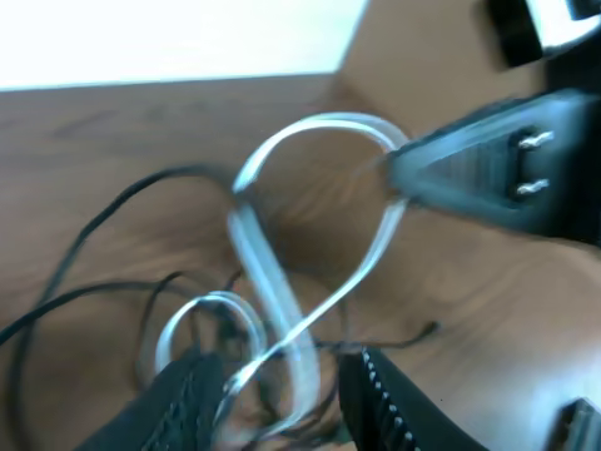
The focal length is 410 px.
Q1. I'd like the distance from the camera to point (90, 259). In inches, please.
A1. 15.3 in

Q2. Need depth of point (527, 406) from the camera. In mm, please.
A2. 490 mm

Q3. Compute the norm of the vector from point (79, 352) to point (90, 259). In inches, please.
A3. 3.8 in

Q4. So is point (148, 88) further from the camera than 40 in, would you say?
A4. Nope

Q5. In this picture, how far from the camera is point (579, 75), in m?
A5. 0.199 m

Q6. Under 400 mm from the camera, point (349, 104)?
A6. Nope

